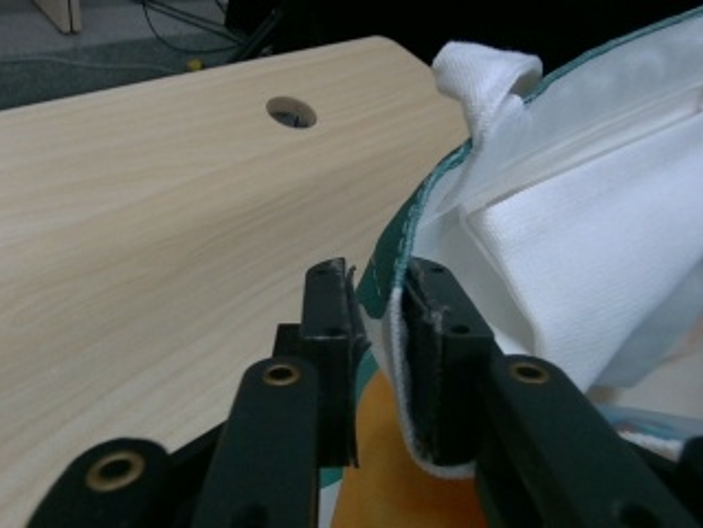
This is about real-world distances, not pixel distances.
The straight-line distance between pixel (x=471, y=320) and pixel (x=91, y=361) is 23.8 cm.
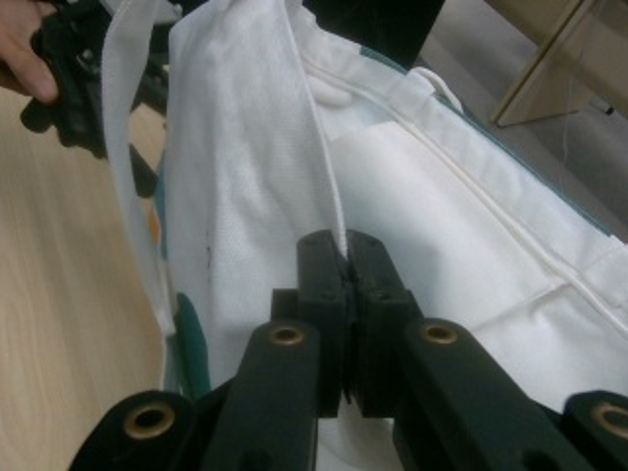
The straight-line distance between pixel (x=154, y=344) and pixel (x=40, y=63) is 22.2 cm.
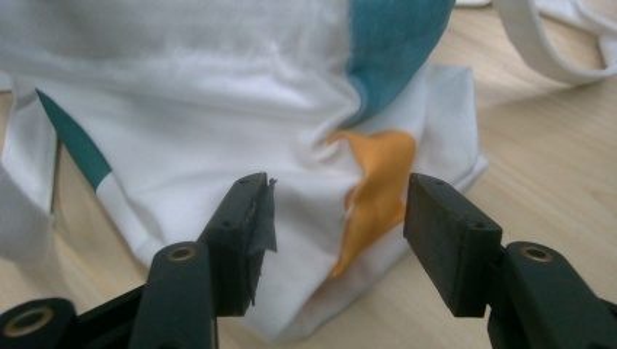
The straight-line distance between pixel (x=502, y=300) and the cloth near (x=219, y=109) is 10.5 cm.
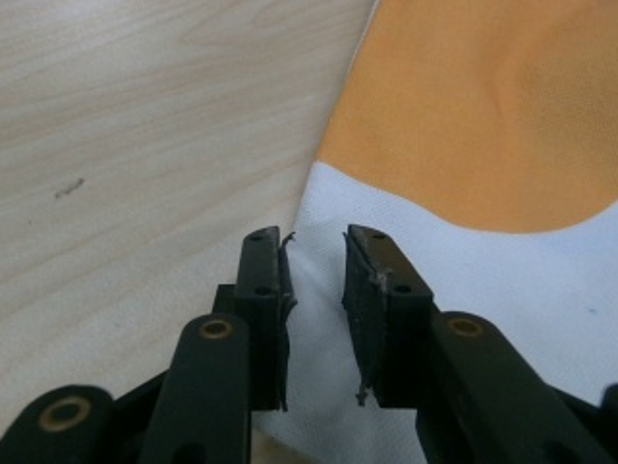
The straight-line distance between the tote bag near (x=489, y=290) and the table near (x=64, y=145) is 14.5 cm.
